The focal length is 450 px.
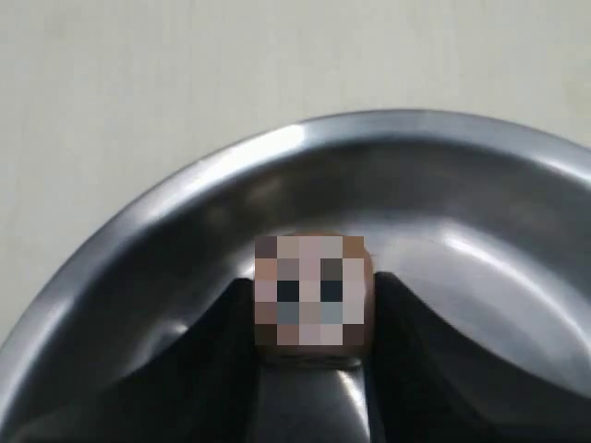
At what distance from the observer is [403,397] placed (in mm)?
76

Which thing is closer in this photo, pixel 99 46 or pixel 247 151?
pixel 247 151

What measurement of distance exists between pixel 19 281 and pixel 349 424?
10.5 cm

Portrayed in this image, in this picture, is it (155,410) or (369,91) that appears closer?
(155,410)

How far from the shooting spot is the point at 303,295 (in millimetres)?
98

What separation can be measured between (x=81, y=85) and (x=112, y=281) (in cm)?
9.0

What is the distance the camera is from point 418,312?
92 mm

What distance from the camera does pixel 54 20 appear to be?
0.167 meters

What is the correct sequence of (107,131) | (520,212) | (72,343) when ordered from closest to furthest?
(72,343) < (520,212) < (107,131)

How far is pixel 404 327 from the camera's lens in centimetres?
8.6

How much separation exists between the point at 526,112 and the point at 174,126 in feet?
0.395

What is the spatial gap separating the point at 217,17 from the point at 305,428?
0.460 feet

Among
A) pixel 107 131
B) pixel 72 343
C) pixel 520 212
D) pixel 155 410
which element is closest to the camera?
pixel 155 410

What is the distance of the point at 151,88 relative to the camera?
0.159 m

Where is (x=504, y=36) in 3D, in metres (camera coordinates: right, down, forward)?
(0.077, -0.061, 0.168)

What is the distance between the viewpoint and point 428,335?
0.083 meters

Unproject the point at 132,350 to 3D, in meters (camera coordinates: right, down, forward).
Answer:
(-0.043, 0.039, 0.123)

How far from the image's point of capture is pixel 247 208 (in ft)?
0.386

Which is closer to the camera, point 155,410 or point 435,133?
point 155,410

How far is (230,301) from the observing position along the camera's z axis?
0.327ft

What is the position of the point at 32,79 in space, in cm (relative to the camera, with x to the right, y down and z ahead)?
(-9.1, -4.3, 15.9)

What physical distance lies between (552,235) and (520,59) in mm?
75

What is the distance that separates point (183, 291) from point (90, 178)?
52 mm
